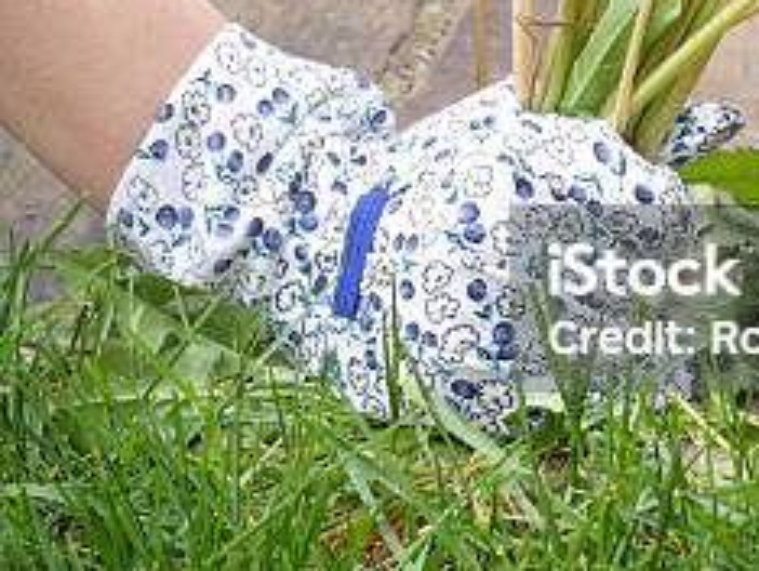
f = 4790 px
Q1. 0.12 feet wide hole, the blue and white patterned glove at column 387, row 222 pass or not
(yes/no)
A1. No

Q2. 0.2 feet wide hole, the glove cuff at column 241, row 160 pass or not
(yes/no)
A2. No

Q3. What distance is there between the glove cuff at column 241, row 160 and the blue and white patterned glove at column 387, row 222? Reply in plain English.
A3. 0.2 feet

